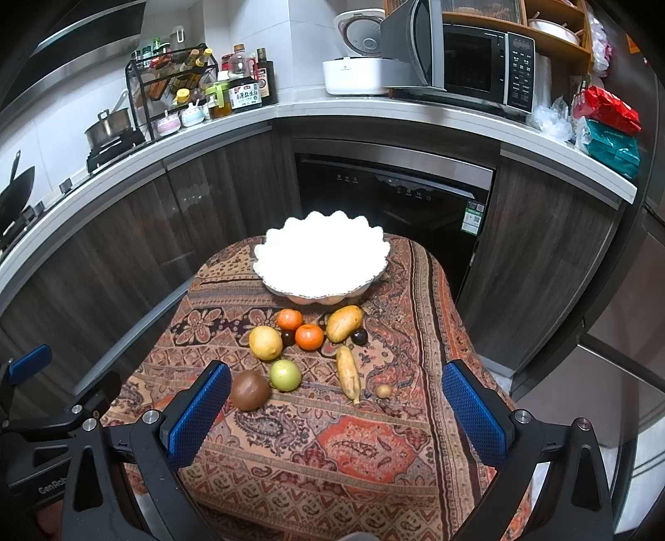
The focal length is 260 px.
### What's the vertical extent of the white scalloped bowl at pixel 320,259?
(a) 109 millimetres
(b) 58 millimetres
(b)

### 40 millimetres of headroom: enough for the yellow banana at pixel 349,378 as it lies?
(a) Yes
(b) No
(a)

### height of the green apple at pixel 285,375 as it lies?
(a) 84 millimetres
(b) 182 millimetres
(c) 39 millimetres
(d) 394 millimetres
(c)

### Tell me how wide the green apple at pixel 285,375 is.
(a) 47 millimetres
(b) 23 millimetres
(a)

